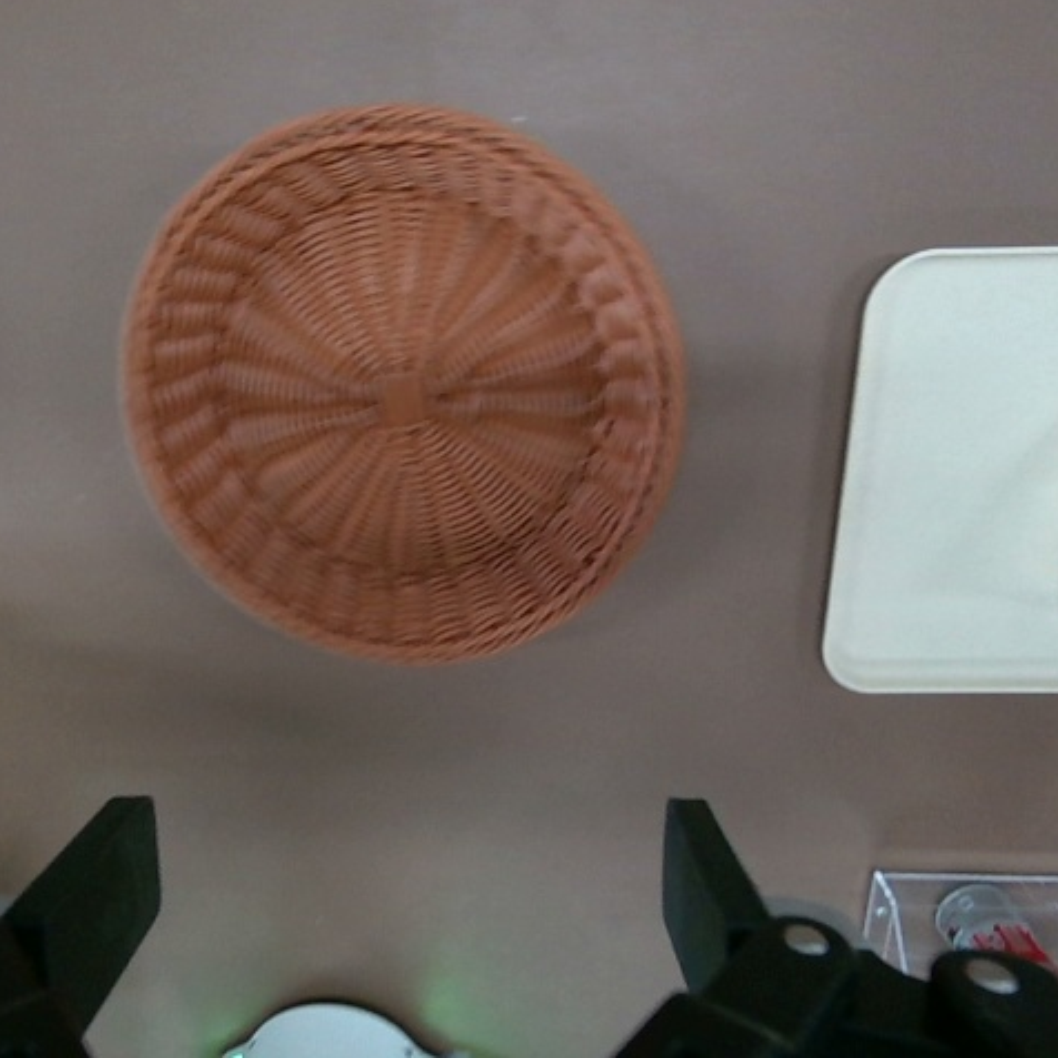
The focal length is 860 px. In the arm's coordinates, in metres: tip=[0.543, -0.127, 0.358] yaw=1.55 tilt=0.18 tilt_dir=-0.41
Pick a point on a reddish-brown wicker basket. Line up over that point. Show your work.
Reddish-brown wicker basket: at (403, 356)
Going straight down, the gripper lands at: (498, 428)
Error right in the picture ≈ -0.053 m
Error up in the picture ≈ 0.041 m
Picture right, in the arm's axes = (cos(yaw), sin(yaw)) = (cos(1.55), sin(1.55)) = (0.021, 1.000)
Picture up, in the arm's axes = (-sin(yaw), cos(yaw)) = (-1.000, 0.021)
Move = error right · picture right + error up · picture up = -0.053 · (0.021, 1.000) + 0.041 · (-1.000, 0.021) = (-0.042, -0.052) m
New position = tip + move = (0.543, -0.127) + (-0.042, -0.052) = (0.501, -0.179) m
Distance to move = √((-0.042)² + (-0.052)²) = 0.067 m
Lined up to begin with (within 0.02 m)? 0.067 ≥ 0.02, so no
